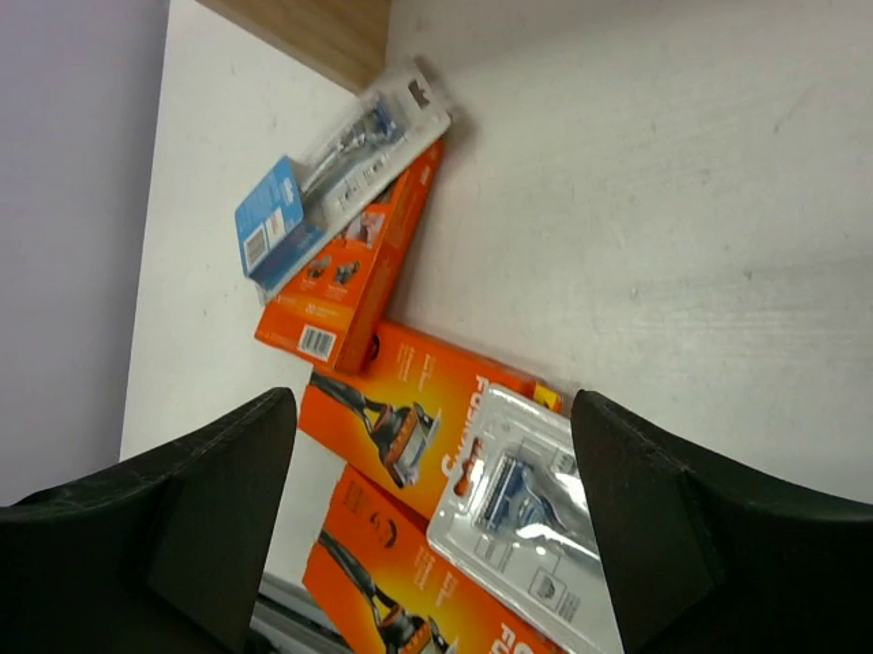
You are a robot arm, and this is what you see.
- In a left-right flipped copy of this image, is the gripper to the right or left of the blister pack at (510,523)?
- Right
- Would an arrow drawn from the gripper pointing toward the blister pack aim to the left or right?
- Right
